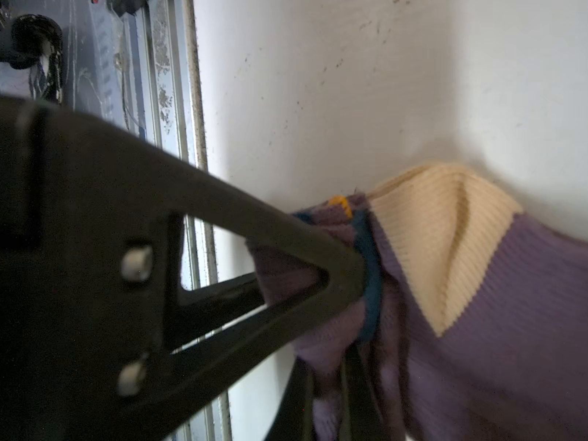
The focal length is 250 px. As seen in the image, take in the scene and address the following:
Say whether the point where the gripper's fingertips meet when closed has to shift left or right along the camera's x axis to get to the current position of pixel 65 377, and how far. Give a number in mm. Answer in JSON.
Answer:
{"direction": "left", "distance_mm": 49}

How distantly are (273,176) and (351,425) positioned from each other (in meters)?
0.100

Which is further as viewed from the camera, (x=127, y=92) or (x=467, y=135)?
(x=127, y=92)

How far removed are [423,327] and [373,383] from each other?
2.8 cm

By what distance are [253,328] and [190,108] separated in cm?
14.5

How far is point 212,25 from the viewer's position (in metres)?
0.148

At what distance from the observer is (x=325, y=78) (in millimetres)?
106

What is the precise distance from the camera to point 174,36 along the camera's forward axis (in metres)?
0.169

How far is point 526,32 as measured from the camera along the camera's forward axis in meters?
0.063

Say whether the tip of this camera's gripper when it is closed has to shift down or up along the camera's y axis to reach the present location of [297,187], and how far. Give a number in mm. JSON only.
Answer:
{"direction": "up", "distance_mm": 63}

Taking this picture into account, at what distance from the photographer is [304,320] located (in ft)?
0.245

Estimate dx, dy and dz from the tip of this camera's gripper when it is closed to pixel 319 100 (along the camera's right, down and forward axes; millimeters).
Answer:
(1, -99, 14)

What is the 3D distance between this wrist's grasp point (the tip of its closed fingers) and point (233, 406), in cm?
10.7

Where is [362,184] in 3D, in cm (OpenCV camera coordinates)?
(2.9, -1.4, 10.0)

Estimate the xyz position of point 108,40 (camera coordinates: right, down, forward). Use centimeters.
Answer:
(-14.9, -13.7, 21.9)

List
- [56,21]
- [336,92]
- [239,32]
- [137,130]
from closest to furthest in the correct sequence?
1. [336,92]
2. [239,32]
3. [137,130]
4. [56,21]

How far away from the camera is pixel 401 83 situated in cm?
8.7

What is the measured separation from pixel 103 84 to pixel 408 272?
28.1 cm

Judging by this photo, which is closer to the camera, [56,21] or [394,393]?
[394,393]

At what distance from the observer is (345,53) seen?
3.91 inches

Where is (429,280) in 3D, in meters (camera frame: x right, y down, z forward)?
(0.046, 0.019, 0.078)

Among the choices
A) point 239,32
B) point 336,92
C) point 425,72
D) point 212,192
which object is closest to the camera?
point 212,192

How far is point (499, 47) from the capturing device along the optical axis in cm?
6.7

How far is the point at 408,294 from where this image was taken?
0.083 metres

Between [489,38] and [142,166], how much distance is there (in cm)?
10.1

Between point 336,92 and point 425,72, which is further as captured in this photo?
point 336,92

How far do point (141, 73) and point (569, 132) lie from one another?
244 millimetres
